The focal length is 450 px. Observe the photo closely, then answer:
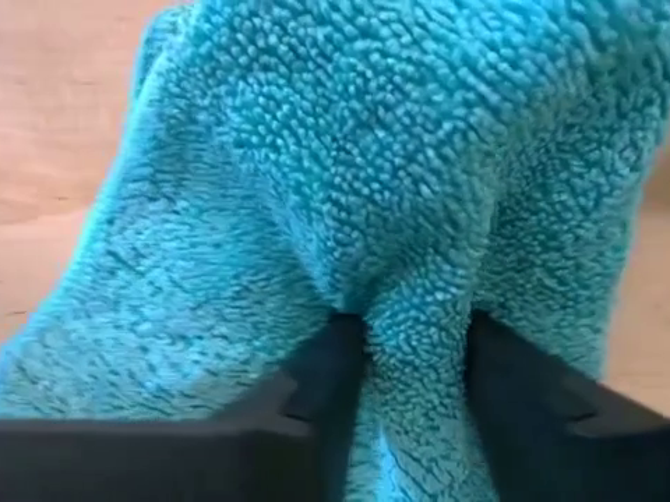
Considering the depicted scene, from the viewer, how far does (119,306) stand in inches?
4.19

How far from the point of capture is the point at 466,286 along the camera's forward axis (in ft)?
0.28

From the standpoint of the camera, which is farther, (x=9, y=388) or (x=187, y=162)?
(x=9, y=388)

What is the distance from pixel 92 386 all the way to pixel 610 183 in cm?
12.3

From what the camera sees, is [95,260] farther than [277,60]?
Yes

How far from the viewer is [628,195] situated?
8.1 cm

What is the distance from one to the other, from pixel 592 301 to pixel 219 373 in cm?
8.5

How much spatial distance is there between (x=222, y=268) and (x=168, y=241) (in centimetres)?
1.3

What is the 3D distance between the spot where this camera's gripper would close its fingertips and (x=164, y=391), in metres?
0.06

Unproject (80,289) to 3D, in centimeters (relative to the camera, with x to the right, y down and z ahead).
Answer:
(-5.7, 0.9, 10.6)

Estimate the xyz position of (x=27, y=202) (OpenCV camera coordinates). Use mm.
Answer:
(-70, -11, 109)

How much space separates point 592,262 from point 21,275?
13.1cm

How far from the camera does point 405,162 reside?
8.0 cm

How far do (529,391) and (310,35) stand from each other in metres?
0.07

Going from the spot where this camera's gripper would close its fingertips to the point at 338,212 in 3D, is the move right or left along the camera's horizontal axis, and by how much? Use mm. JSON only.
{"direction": "left", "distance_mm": 19}

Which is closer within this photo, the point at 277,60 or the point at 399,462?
the point at 277,60

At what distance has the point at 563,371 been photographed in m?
0.07

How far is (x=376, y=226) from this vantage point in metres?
0.09

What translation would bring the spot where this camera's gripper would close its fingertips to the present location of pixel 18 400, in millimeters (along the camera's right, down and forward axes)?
(-97, 17, 9)

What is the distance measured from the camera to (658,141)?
0.08m

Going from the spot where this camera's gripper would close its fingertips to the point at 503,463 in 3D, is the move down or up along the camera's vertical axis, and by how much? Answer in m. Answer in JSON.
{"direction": "down", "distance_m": 0.018}

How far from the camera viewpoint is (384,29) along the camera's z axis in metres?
0.07

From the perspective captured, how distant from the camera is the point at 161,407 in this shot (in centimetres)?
11.4

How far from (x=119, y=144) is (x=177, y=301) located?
0.04 metres

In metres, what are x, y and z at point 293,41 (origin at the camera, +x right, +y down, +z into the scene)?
(-0.007, -0.036, 0.079)
